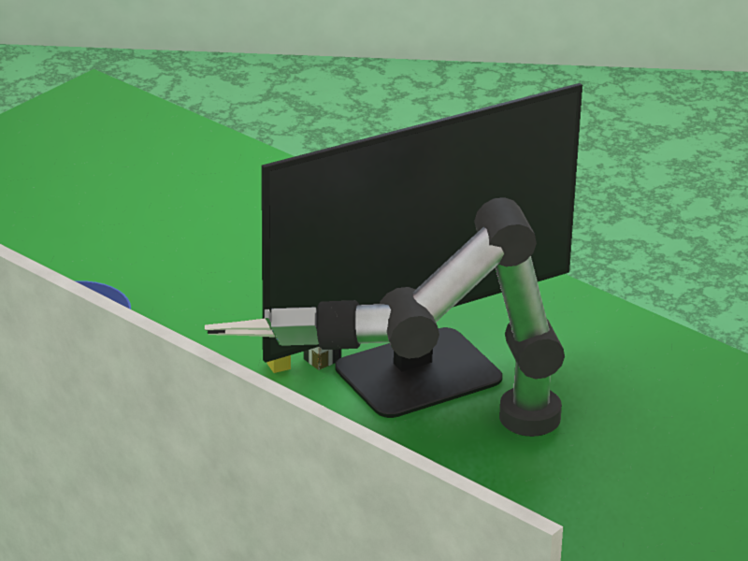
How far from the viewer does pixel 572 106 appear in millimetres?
3731

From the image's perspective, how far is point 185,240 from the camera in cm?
416.4

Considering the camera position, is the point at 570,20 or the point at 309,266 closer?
the point at 309,266

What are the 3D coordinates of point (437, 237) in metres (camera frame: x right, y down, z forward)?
(0.094, -0.064, 3.721)

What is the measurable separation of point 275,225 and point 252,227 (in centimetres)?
65.1

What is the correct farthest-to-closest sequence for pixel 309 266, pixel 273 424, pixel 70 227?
1. pixel 70 227
2. pixel 309 266
3. pixel 273 424

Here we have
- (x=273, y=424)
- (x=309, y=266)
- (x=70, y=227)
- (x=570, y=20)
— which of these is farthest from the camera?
(x=570, y=20)

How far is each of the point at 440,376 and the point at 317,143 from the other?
218.5cm

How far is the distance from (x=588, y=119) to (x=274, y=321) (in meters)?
2.716

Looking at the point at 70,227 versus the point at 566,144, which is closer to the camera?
the point at 566,144

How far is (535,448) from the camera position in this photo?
12.096 ft

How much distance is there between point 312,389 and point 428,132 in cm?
45.7

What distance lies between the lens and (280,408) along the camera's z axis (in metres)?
2.906

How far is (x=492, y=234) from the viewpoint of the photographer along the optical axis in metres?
3.516

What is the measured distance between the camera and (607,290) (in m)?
5.417

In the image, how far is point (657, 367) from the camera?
3.871m

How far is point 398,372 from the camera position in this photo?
12.564 feet

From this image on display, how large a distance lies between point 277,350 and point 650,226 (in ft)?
6.990

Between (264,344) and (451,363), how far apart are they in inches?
13.50

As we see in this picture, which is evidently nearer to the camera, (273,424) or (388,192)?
(273,424)

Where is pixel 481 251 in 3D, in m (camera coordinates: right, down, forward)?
(0.150, -0.041, 3.513)

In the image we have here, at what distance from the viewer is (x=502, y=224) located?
3.513 m

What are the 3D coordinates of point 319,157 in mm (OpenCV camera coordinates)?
(-77, -173, 3537)
